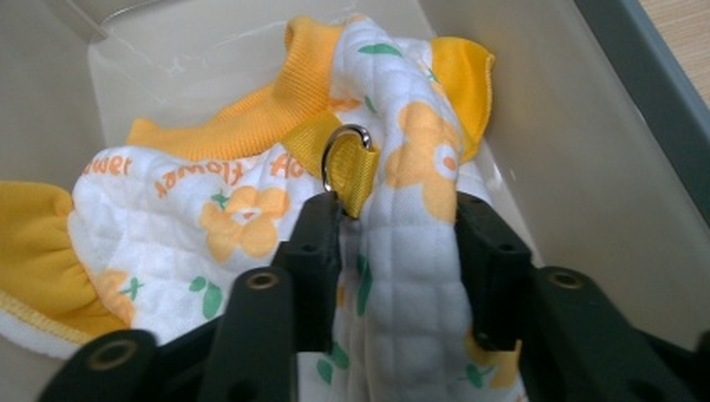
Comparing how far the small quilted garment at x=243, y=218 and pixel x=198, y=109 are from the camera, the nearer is the small quilted garment at x=243, y=218.
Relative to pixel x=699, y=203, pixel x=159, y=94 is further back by 9.5 cm.
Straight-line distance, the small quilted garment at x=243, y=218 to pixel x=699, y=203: 11.9 cm.
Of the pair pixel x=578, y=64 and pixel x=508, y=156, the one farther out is pixel x=508, y=156.
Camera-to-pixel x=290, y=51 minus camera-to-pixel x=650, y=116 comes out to 3.9 cm.
